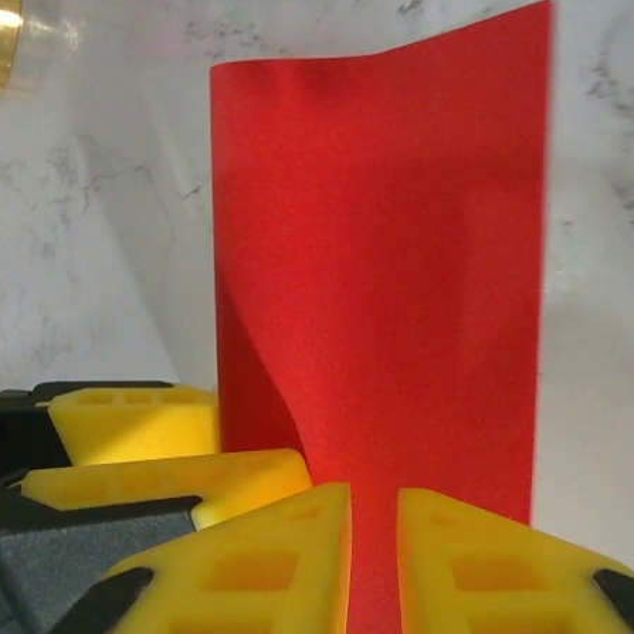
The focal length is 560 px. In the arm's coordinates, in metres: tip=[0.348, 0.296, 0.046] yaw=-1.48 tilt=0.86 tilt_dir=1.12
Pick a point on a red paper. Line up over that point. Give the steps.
Red paper: at (377, 179)
Spot straight below the gripper: (483, 469)
Offset right in the image ≈ -0.027 m
Offset up in the image ≈ 0.062 m
Image right, in the arm's axes = (cos(yaw), sin(yaw)) = (cos(-1.48), sin(-1.48)) = (0.091, -0.996)
Image up, in the arm's axes = (-sin(yaw), cos(yaw)) = (0.996, 0.091)
Move = offset right × image right + offset up × image up = -0.027 × (0.091, -0.996) + 0.062 × (0.996, 0.091) = (0.059, 0.033) m
Target = tip + move = (0.348, 0.296) + (0.059, 0.033) = (0.407, 0.329) m
Distance to move = √(0.059² + 0.033²) = 0.068 m
Lined up to begin with (within 0.02 m)? 0.068 ≥ 0.02, so no
